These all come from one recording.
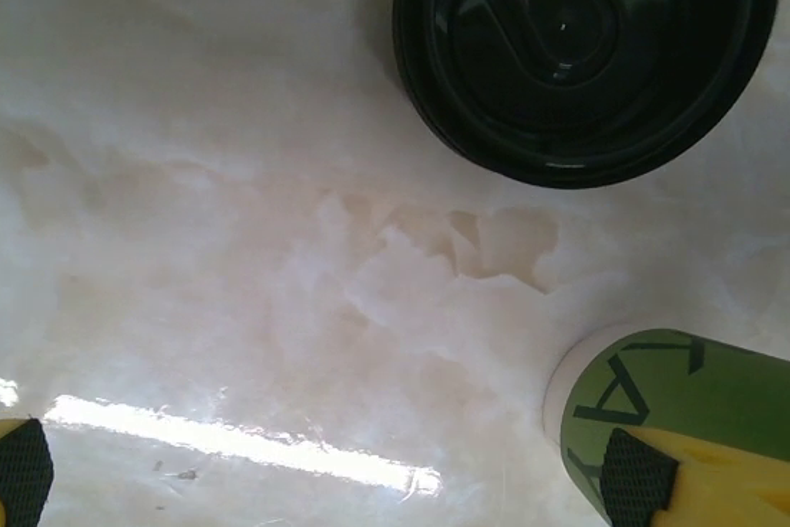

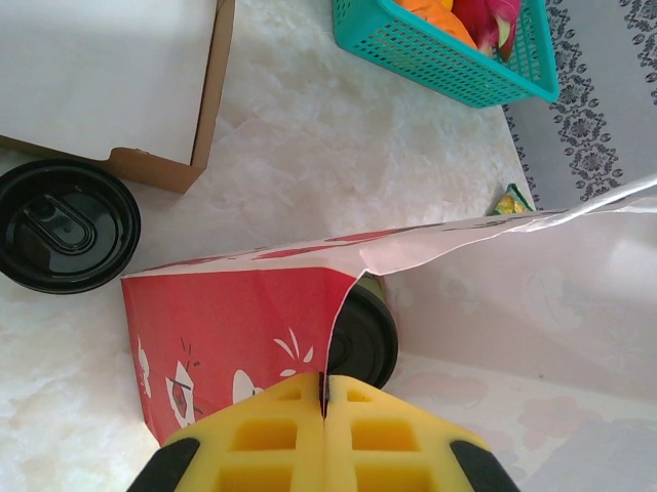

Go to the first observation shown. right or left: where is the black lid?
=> right
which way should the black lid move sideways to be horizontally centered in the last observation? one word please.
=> right
